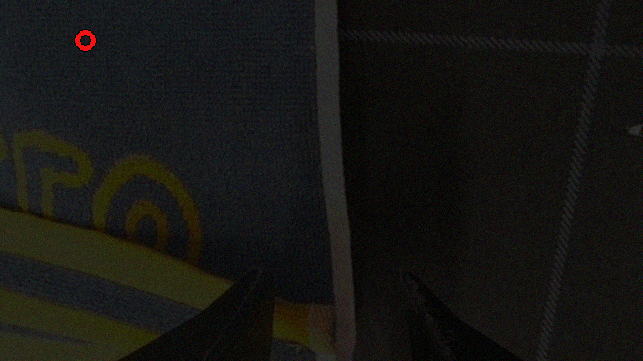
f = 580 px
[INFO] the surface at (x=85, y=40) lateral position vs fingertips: 72 millimeters left
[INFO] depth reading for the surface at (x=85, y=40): 168 millimeters
